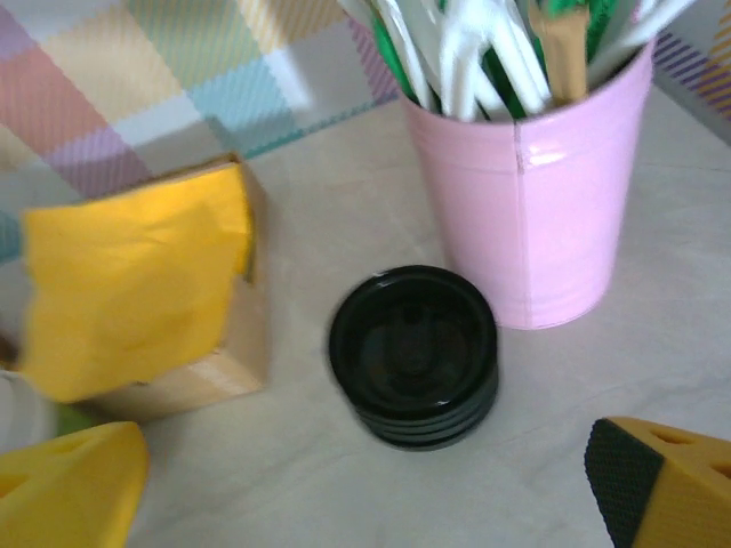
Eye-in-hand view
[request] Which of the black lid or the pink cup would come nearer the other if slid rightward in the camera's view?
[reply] the black lid
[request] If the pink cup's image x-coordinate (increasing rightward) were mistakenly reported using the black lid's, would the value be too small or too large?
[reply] too small
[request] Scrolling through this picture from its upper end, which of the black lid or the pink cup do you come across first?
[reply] the pink cup
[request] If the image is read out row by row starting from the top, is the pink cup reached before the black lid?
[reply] yes
